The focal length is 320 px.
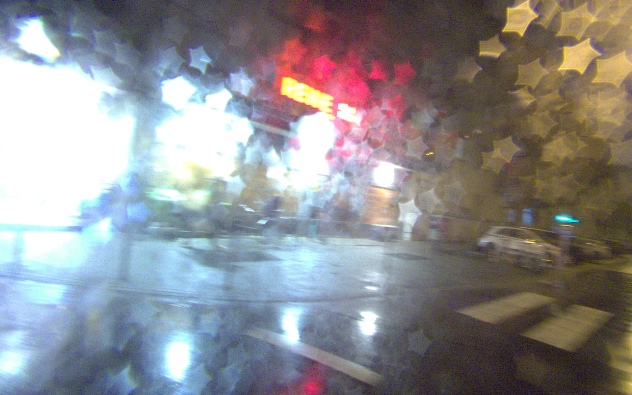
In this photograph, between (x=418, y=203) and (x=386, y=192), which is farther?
(x=418, y=203)

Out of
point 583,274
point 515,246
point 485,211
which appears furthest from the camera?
point 485,211

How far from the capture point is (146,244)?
7.50 m

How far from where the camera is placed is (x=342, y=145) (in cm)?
1096

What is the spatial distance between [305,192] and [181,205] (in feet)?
16.1

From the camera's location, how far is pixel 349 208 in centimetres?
1401

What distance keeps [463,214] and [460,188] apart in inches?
75.2

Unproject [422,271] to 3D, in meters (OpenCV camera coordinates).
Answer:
(2.93, 1.74, 9.04)

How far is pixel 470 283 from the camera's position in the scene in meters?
8.27

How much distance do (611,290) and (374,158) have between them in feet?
28.5

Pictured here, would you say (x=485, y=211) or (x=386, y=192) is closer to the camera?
(x=386, y=192)

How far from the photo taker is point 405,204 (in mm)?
16906

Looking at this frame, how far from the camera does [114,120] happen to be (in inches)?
343

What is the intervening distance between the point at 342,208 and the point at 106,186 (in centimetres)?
846

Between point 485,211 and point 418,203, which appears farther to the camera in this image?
point 485,211

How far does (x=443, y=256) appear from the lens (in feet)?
42.1

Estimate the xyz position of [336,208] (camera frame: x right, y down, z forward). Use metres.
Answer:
(0.80, 0.10, 13.53)

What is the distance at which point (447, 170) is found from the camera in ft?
60.3

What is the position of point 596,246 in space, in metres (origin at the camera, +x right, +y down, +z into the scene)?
(22.12, 3.07, 25.73)

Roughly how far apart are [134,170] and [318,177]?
21.0 feet

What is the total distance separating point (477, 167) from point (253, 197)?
18.2 meters

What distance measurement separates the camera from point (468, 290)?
7.43 meters

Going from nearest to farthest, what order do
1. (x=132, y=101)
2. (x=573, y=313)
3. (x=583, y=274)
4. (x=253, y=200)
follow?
(x=573, y=313) → (x=132, y=101) → (x=253, y=200) → (x=583, y=274)
